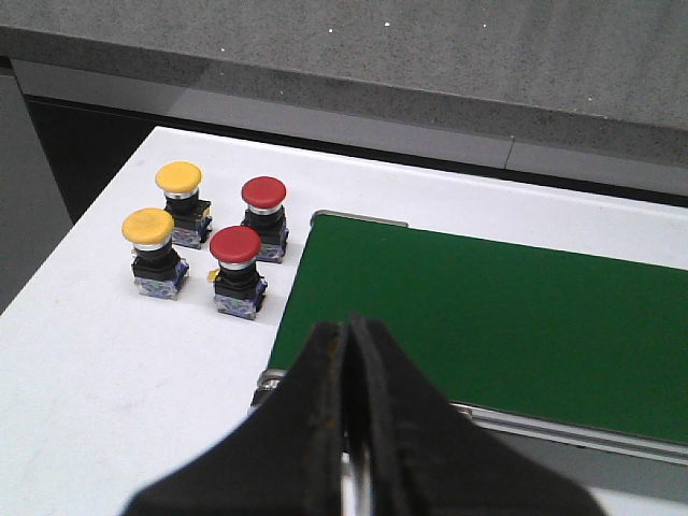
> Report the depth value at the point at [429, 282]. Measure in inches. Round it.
approx. 15 inches
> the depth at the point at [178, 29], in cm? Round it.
approx. 61 centimetres
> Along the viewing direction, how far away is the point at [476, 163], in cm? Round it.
approx. 60 centimetres
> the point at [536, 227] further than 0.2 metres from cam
yes
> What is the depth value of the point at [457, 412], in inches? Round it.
approx. 3 inches
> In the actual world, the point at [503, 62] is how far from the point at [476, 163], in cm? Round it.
approx. 12 centimetres
